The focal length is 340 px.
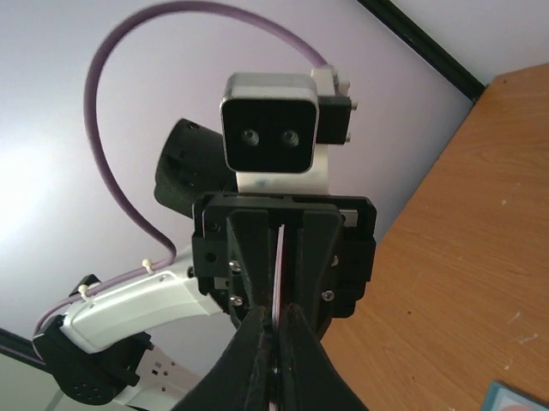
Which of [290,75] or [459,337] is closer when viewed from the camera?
[290,75]

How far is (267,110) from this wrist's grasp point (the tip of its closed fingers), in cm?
8.7

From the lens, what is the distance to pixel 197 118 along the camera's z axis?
2.270 ft

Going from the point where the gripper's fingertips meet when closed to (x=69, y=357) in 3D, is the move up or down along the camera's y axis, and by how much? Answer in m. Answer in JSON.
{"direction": "down", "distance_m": 0.133}

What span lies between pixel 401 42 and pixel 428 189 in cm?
34.0

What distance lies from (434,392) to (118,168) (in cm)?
66.4

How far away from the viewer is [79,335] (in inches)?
13.86

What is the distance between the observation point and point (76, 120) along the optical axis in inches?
25.68

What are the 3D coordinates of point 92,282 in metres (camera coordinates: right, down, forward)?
(-0.216, 0.094, 0.395)

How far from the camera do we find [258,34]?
69.5 cm

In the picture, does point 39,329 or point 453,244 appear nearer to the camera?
point 39,329

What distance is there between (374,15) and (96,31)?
0.572 m

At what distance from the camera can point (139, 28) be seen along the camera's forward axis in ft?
2.130

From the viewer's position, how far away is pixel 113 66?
0.650 m

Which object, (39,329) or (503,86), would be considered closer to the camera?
(39,329)

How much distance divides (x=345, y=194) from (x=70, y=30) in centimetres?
64.9

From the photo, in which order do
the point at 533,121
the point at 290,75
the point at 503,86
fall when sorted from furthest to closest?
the point at 503,86
the point at 533,121
the point at 290,75

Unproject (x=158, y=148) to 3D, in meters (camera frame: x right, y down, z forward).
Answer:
(-0.239, -0.114, 0.691)

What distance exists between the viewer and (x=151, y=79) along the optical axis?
66.7cm

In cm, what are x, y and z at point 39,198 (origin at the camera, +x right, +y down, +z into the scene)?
(-46.8, -1.1, 66.3)

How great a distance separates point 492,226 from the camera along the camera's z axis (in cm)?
50.1

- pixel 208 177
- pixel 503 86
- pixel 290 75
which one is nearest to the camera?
pixel 290 75

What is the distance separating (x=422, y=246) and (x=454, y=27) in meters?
0.445

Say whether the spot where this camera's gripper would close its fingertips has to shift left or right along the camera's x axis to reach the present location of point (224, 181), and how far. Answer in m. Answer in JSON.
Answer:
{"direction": "left", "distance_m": 0.038}

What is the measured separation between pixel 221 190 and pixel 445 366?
1.309 ft

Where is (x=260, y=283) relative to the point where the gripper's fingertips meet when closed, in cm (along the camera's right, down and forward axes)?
(-0.7, -0.1, 3.8)

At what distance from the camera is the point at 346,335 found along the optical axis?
0.649 metres
